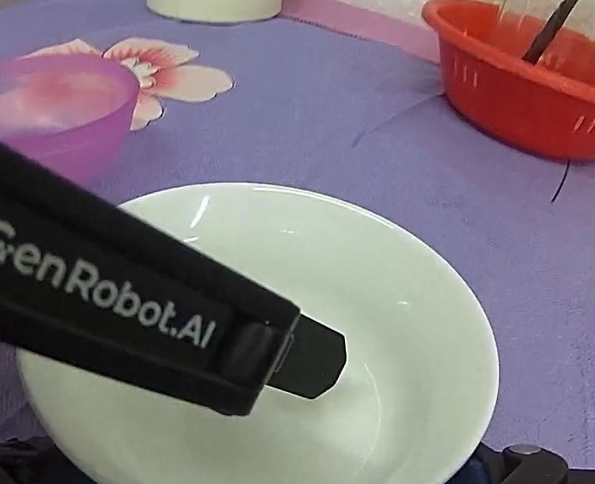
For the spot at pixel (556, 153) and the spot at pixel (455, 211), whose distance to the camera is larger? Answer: the spot at pixel (556, 153)
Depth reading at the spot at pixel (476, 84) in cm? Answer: approximately 35.4 cm
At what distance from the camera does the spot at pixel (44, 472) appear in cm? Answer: approximately 9.0 cm
